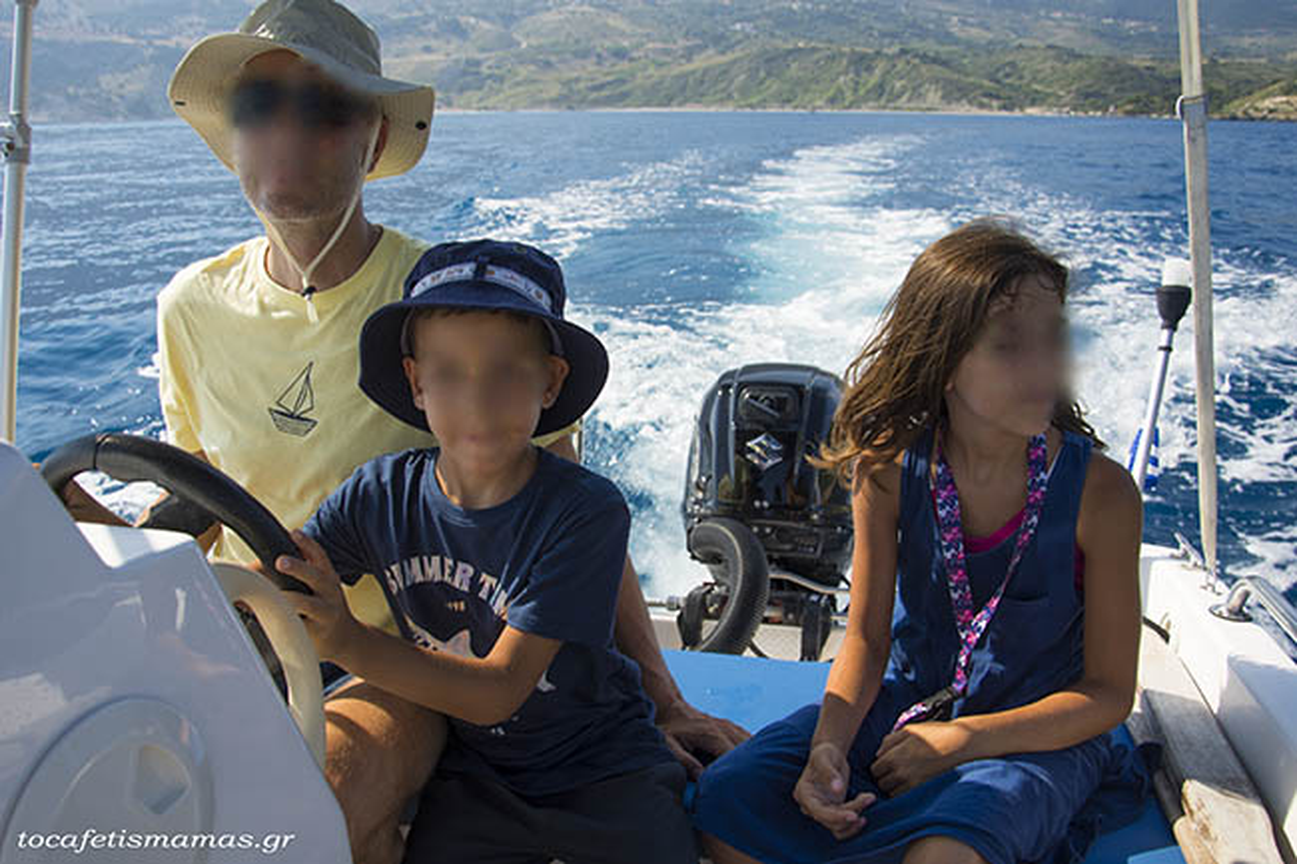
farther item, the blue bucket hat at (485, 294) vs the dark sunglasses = The dark sunglasses
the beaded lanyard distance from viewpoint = 5 ft
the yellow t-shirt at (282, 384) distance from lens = 5 ft
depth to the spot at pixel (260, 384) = 5 ft
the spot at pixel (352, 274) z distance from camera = 5 ft
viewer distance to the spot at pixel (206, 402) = 5 ft
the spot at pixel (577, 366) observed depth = 5 ft
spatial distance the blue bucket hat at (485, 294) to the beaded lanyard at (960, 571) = 2 ft
